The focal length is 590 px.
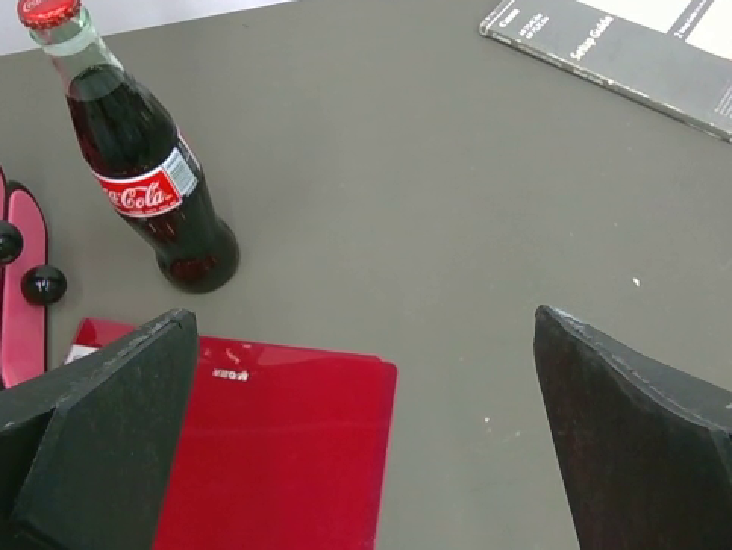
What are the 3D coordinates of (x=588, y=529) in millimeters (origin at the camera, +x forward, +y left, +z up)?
(115, -42, -48)

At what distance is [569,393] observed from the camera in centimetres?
12.4

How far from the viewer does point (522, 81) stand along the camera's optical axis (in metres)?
0.54

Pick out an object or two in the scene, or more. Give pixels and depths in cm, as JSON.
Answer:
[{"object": "red folder", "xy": [276, 473], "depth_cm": 38.9}, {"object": "Coca-Cola bottle", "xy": [137, 155], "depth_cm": 32.5}]

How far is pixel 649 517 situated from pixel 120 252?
463 mm

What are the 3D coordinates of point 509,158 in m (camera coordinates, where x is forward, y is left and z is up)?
(0.501, -0.122, 0.100)

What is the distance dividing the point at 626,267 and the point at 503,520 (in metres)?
0.21

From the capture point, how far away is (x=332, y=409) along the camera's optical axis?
1.336 ft

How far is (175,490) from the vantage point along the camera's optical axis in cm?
38.7

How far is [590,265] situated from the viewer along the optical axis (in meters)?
0.45

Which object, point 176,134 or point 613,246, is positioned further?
point 613,246

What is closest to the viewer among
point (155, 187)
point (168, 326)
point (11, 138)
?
point (168, 326)

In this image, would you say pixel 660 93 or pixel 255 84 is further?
pixel 255 84

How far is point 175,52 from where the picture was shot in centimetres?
59.6

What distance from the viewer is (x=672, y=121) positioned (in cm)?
50.9

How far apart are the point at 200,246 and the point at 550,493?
0.28m

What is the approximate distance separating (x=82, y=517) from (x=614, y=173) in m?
0.48

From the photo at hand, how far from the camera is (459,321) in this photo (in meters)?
0.43
